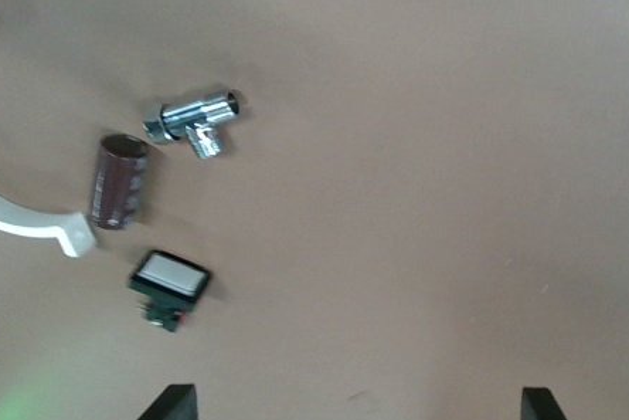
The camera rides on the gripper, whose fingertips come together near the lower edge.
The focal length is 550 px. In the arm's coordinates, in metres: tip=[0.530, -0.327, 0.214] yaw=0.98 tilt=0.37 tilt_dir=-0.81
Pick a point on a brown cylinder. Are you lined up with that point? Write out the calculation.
Brown cylinder: at (118, 182)
Where the gripper would land: (404, 159)
Error right in the image ≈ -0.187 m
Error up in the image ≈ -0.009 m
Image right, in the arm's axes = (cos(yaw), sin(yaw)) = (cos(0.98), sin(0.98)) = (0.557, 0.830)
Image up, in the arm's axes = (-sin(yaw), cos(yaw)) = (-0.830, 0.557)
Move = error right × image right + error up × image up = -0.187 × (0.557, 0.830) + (-0.009) × (-0.830, 0.557) = (-0.097, -0.160) m
Target = tip + move = (0.530, -0.327) + (-0.097, -0.160) = (0.433, -0.487) m
Distance to move = √((-0.097)² + (-0.160)²) = 0.187 m
Lined up (within 0.02 m)? 0.187 ≥ 0.02, so no
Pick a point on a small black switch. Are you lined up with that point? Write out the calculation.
Small black switch: at (170, 283)
Where the gripper would land: (404, 159)
Error right in the image ≈ -0.167 m
Error up in the image ≈ -0.087 m
Image right, in the arm's axes = (cos(yaw), sin(yaw)) = (cos(0.98), sin(0.98)) = (0.557, 0.830)
Image up, in the arm's axes = (-sin(yaw), cos(yaw)) = (-0.830, 0.557)
Move = error right × image right + error up × image up = -0.167 × (0.557, 0.830) + (-0.087) × (-0.830, 0.557) = (-0.021, -0.187) m
Target = tip + move = (0.530, -0.327) + (-0.021, -0.187) = (0.509, -0.514) m
Distance to move = √((-0.021)² + (-0.187)²) = 0.188 m
Lined up (within 0.02 m)? 0.188 ≥ 0.02, so no
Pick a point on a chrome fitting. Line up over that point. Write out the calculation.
Chrome fitting: at (194, 121)
Where the gripper would land: (404, 159)
Error right in the image ≈ -0.129 m
Error up in the image ≈ 0.031 m
Image right, in the arm's axes = (cos(yaw), sin(yaw)) = (cos(0.98), sin(0.98)) = (0.557, 0.830)
Image up, in the arm's axes = (-sin(yaw), cos(yaw)) = (-0.830, 0.557)
Move = error right × image right + error up × image up = -0.129 × (0.557, 0.830) + 0.031 × (-0.830, 0.557) = (-0.098, -0.090) m
Target = tip + move = (0.530, -0.327) + (-0.098, -0.090) = (0.432, -0.417) m
Distance to move = √((-0.098)² + (-0.090)²) = 0.133 m
Lined up already (within 0.02 m)? 0.133 ≥ 0.02, so no
